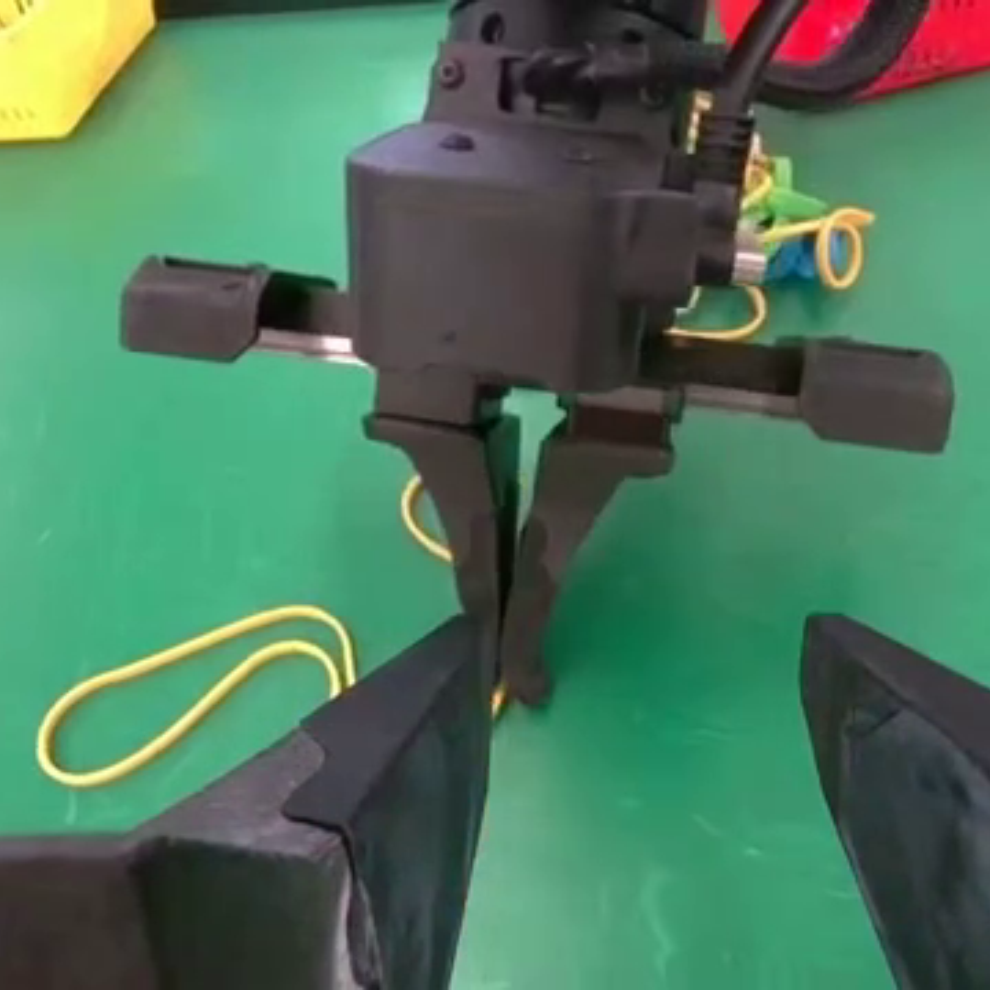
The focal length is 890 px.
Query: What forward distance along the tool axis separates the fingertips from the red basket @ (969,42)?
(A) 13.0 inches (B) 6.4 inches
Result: (A)
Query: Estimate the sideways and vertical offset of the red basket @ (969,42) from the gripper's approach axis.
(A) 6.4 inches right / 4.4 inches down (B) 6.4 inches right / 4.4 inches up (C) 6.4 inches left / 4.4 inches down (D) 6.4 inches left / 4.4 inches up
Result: (B)
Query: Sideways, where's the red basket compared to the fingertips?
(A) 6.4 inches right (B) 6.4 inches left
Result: (A)
